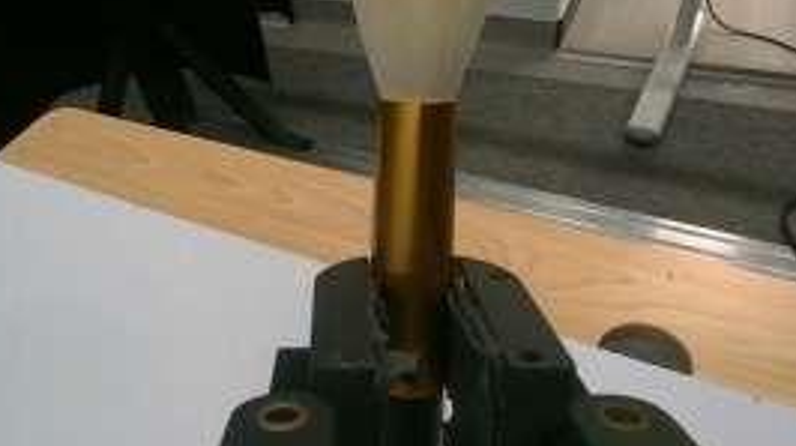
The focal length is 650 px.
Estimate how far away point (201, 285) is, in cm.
41.0
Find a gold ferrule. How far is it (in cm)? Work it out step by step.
Location: (411, 240)
Opposite edges: (409, 396), (417, 103)
Apparent span = √((417 - 409)² + (396 - 103)²) = 293 px
Physical span ≈ 4.1 cm
Depth = focal length · physical span / apparent span = 650 · 4.1 / 293 = 9.1 cm
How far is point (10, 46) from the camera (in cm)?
115.9
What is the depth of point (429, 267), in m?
0.09
